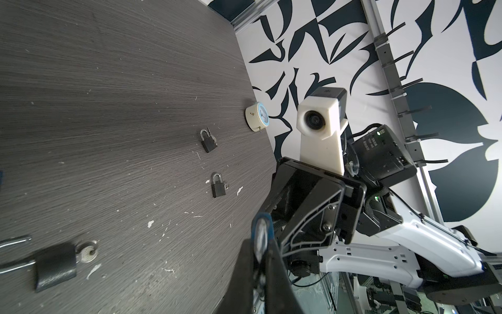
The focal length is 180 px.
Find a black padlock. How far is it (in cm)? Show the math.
Pixel: (208, 142)
Edge pixels: (202, 129), (213, 149)
Size in pixels = √((213 - 202)² + (149 - 129)²) = 23 px
Actual size ≈ 5.3 cm
Depth = focal length · actual size / size in pixels = 180 · 5.3 / 23 = 41.5 cm
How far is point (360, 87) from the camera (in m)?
0.60
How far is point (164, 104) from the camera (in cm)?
35.1
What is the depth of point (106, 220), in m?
0.23
